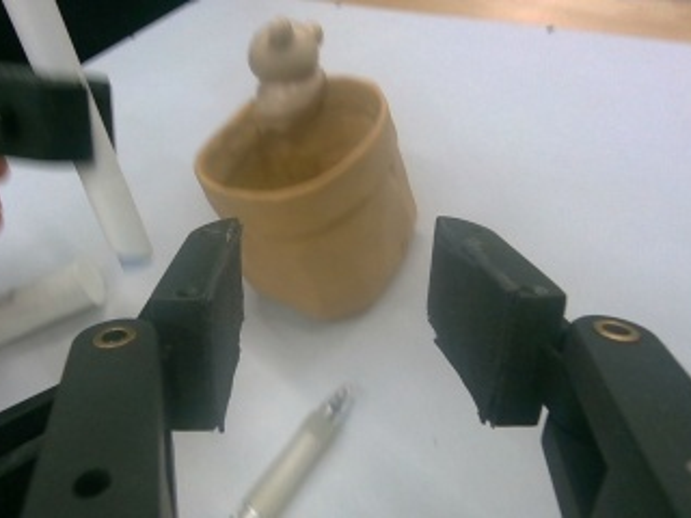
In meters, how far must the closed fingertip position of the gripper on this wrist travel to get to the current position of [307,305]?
0.082

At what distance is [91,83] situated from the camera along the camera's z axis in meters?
0.130

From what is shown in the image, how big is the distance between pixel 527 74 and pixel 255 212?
233mm

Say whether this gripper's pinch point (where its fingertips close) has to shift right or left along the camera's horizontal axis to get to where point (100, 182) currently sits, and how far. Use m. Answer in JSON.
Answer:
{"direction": "left", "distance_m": 0.072}

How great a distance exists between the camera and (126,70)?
44.3 cm

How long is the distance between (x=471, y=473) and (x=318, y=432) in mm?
53

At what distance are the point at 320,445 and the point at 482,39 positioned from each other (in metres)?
0.307

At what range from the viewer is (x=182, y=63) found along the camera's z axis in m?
0.426

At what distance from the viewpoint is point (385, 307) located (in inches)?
8.17

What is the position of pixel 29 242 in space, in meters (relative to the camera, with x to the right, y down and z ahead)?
(-0.204, -0.010, 0.284)

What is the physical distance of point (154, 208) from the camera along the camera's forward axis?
11.20 inches

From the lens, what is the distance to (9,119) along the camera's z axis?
11.7 centimetres

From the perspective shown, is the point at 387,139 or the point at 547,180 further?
the point at 547,180

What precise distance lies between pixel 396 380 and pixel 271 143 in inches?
4.34

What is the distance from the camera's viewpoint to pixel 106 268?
255mm

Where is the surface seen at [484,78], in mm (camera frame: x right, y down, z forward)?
(90, -118, 314)

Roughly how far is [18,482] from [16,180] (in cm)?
36.7

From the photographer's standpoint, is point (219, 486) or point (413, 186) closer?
point (219, 486)

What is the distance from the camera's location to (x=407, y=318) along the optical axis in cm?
20.2

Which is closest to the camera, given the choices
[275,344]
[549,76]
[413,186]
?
[275,344]

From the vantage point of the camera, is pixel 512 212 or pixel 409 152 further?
pixel 409 152

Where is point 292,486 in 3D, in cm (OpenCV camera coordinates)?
(-1.9, 7.9, 16.2)

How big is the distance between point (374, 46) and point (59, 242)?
0.273 meters

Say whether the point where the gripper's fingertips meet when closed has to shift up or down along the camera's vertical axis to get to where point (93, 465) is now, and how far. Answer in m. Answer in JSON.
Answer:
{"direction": "down", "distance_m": 0.016}

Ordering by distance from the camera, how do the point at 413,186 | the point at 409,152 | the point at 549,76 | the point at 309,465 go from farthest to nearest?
1. the point at 549,76
2. the point at 409,152
3. the point at 413,186
4. the point at 309,465

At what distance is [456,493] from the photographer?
15.5 cm

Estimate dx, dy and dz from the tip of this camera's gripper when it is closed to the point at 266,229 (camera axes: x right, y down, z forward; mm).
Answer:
(-26, -16, 47)
